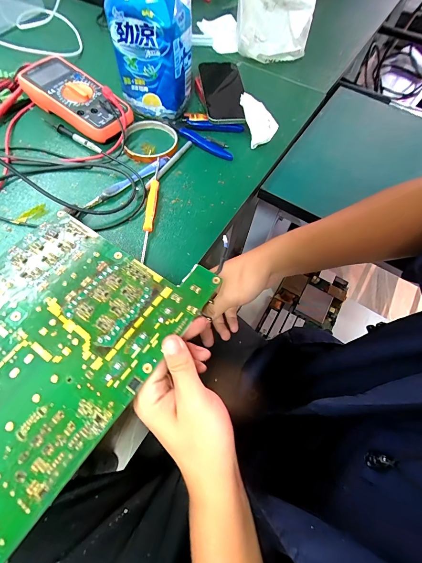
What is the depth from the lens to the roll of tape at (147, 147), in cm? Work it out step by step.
Edge pixels: (124, 141), (178, 141)
Actual size across the line of sight ≈ 8.0 cm
Size in the image = 178 − 124 = 54 px
Focal length ≈ 270 px
Distance = focal length × actual size / size in the image = 270 × 8.0 / 54 = 40.0 cm
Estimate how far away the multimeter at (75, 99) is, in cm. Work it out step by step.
Edge pixels: (24, 67), (121, 132)
Actual size across the line of sight ≈ 17.8 cm
Size in the image = √((121 − 24)² + (132 − 67)²) = 117 px
Distance = focal length × actual size / size in the image = 270 × 17.8 / 117 = 41.1 cm
